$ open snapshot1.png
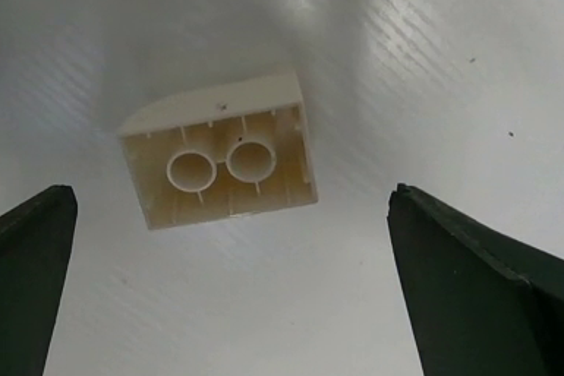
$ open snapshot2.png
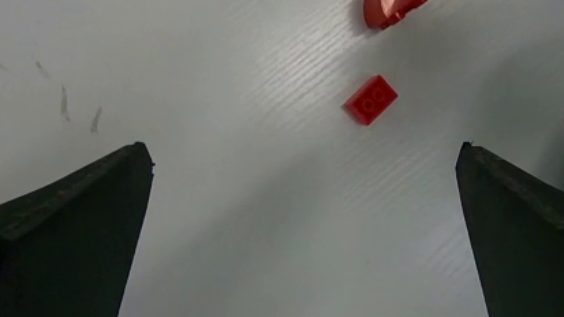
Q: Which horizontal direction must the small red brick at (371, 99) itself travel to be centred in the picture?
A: left
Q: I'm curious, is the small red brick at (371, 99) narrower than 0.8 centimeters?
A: no
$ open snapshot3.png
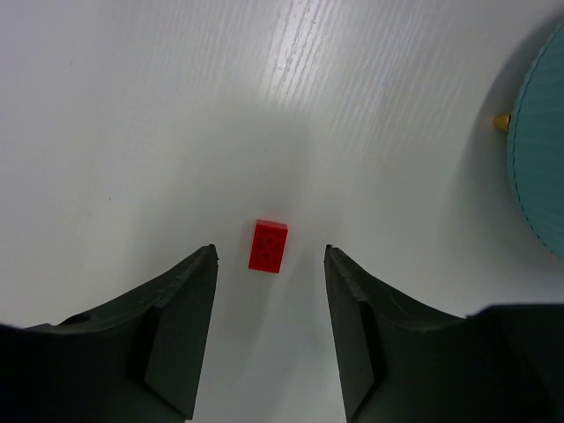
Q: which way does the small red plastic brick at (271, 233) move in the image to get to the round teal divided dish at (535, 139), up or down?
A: up
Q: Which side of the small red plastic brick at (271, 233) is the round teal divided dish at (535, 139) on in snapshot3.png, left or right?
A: right
